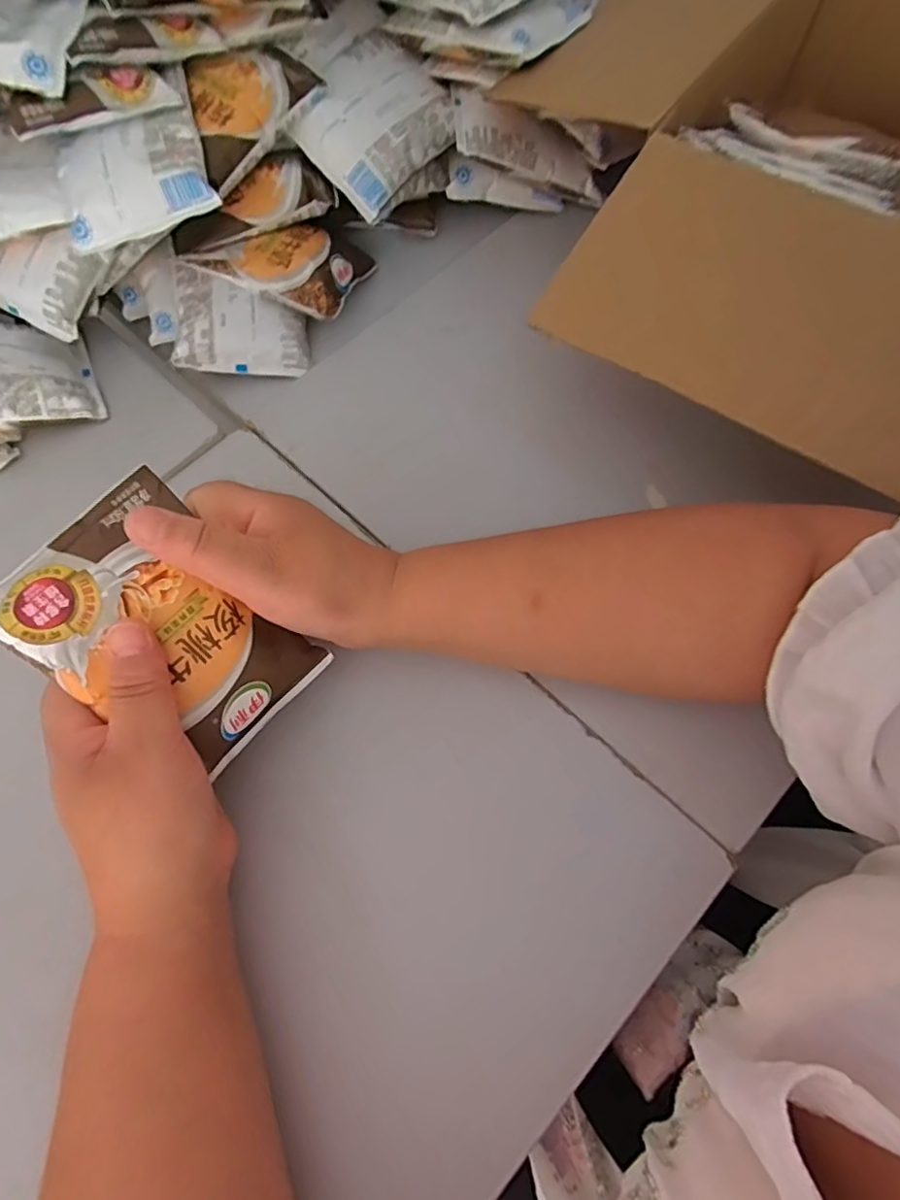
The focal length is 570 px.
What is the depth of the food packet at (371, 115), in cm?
41.3
